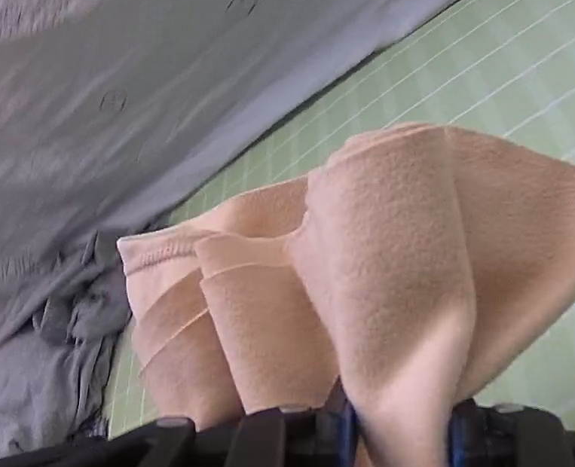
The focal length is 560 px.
**Estimate the distance between the camera and point x=43, y=436. Measure in inches. Leave out the unit.**
22.3

**I'd like the distance from the camera to point x=154, y=135. Measure in inches. Leave out the unit.**
25.6

**Point x=50, y=48 to point x=3, y=264, how far in inches? Leave out the unit.**
17.8

